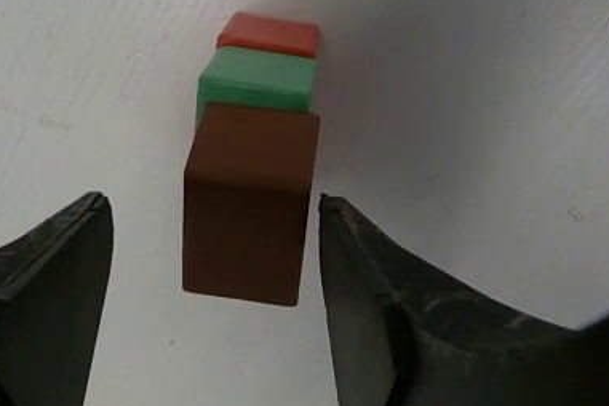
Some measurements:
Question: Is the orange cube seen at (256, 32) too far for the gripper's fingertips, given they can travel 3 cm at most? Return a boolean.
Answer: True

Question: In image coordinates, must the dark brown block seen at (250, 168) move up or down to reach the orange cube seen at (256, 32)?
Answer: Up

